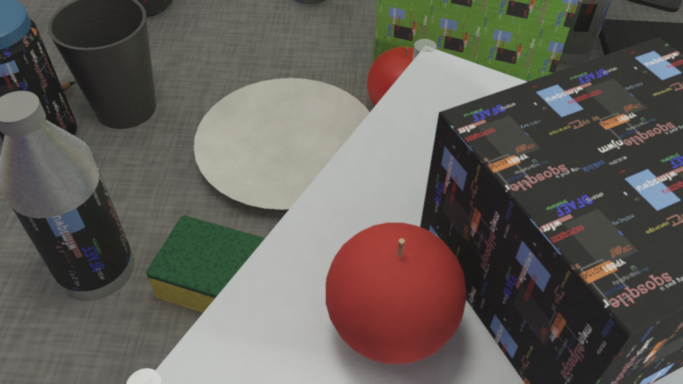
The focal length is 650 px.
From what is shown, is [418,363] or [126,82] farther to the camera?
[126,82]

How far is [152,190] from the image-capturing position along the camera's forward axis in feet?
2.053

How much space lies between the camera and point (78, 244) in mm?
491

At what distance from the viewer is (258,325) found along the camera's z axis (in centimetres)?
32.1

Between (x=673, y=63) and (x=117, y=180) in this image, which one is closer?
(x=673, y=63)

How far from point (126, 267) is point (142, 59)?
20.9 cm

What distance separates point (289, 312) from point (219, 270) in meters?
0.208

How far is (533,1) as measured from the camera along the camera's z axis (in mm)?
622

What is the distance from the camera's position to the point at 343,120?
0.677 metres

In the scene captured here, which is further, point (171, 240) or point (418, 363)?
point (171, 240)

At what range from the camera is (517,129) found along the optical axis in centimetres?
28.2

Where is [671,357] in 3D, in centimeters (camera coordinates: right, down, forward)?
(14.2, 7.1, 28.0)

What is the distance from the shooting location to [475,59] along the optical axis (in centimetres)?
69.3

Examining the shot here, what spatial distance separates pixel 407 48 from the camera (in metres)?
0.643

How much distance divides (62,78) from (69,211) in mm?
327

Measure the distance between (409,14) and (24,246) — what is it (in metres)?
0.438

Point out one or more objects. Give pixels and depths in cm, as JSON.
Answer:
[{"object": "plate", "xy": [274, 139], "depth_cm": 66.7}, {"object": "cup", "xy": [111, 66], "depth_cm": 60.8}, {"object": "bottle", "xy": [62, 201], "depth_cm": 45.5}]

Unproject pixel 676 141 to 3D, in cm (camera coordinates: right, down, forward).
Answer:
(14.3, -2.2, 27.8)
